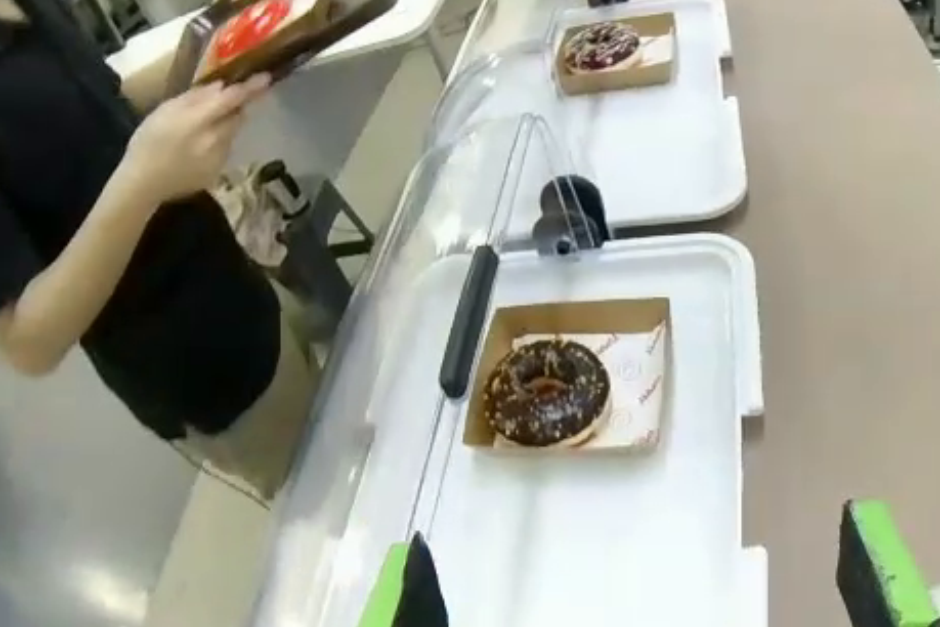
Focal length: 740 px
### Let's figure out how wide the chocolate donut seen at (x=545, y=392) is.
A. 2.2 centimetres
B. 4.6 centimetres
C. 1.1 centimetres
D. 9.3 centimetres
D

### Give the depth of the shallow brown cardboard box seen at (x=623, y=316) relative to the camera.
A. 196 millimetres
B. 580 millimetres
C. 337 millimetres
B

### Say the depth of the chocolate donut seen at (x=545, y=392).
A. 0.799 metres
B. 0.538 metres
B

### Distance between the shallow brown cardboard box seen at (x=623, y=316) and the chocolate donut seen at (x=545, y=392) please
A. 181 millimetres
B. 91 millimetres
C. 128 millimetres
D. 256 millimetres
B

